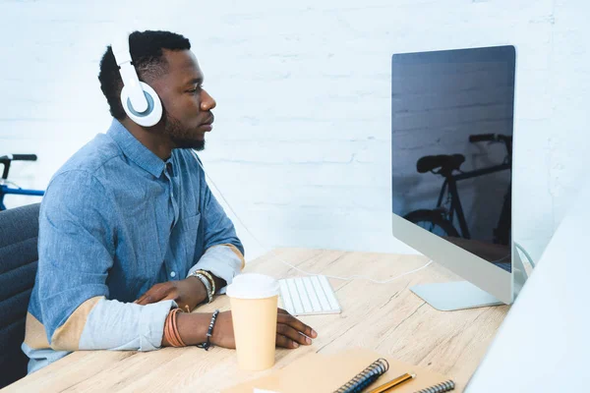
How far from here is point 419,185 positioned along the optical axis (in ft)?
4.28

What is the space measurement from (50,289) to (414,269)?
34.0 inches

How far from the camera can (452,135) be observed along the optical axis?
117cm

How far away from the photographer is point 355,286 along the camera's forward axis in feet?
4.60

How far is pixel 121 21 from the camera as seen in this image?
2121 millimetres

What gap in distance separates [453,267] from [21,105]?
6.11 ft

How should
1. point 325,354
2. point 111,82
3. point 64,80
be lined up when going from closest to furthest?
point 325,354
point 111,82
point 64,80

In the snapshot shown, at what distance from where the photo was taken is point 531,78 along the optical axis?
4.98 ft

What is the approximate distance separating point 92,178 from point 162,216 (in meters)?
0.21

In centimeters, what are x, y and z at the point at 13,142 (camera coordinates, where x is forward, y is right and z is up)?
(238, -112, 21)

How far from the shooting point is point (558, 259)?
0.24 meters

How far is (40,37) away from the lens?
229 centimetres

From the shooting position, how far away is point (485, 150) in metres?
1.05

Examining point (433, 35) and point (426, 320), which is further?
point (433, 35)

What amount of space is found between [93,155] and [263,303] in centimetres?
57

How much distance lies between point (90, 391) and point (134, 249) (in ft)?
1.41

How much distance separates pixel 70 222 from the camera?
45.2 inches

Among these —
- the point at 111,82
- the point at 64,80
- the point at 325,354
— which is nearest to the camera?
the point at 325,354

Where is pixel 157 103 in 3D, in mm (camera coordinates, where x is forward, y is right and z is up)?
(1335, -306, 207)

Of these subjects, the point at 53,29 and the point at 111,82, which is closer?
the point at 111,82

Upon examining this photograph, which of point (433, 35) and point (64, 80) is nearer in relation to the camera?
point (433, 35)

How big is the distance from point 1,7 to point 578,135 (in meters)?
2.12

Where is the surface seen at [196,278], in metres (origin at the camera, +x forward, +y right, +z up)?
(1.33, -0.22, -0.18)
